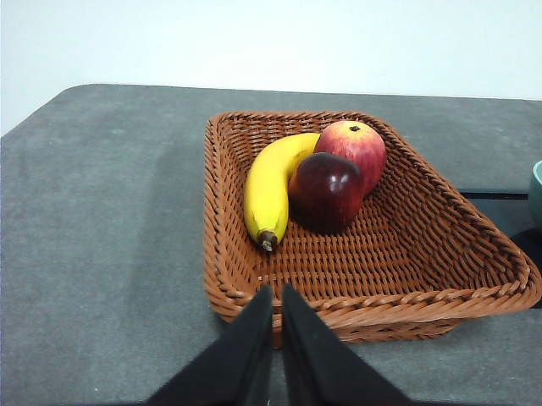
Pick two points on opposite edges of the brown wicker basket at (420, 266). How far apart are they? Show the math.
Real size ≈ 19.4 cm
Edge pixels: (204, 229), (495, 226)
Size in the image = √((495 − 204)² + (229 − 226)²) = 291 px
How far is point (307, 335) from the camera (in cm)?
8.8
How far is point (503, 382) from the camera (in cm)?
23.5
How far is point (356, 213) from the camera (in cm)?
33.1
